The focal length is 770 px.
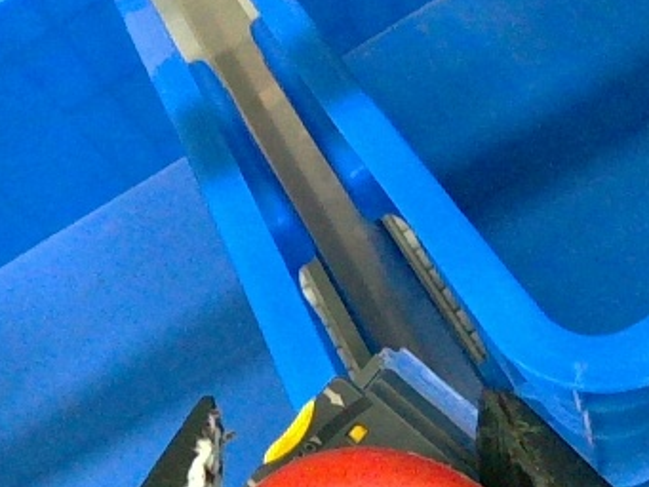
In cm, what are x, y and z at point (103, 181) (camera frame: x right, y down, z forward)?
(-14.0, -3.9, 48.0)

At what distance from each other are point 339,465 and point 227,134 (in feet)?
0.735

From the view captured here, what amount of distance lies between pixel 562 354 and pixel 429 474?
0.120 m

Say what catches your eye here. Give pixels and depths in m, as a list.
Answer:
- metal rail [235,61]: 0.502 m

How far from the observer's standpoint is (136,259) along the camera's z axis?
46.6 centimetres

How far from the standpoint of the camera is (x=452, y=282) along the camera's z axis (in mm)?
206

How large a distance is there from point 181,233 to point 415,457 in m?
0.396

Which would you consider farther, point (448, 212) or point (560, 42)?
point (560, 42)

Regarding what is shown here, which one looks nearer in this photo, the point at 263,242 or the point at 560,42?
the point at 263,242

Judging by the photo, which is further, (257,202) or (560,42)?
(560,42)

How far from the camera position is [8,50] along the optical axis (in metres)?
0.390

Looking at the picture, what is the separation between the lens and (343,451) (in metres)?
0.081

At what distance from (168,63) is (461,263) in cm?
16.0

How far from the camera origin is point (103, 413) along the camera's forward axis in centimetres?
42.3

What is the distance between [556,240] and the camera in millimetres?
391

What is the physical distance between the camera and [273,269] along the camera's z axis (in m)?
0.235

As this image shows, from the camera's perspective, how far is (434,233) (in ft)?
0.712

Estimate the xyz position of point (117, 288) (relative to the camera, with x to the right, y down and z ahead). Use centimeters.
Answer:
(-12.6, 2.7, 46.1)
